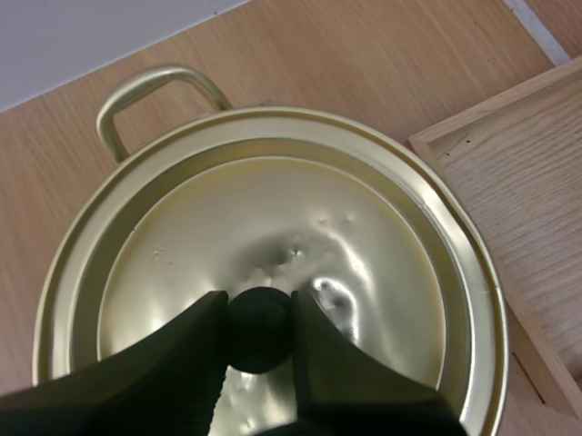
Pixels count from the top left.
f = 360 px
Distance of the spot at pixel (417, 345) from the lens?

5.1 in, roughly.

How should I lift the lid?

Grip the knob at its center firmly and lift straight up, keeping the lid level.

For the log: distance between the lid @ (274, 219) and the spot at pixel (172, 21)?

About 7.1 in apart.

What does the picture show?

A dark gripper is at the black knob of a shiny gold-colored pot lid, with a loop handle beside it and a wooden tray-like object nearby on a wood-grain surface.

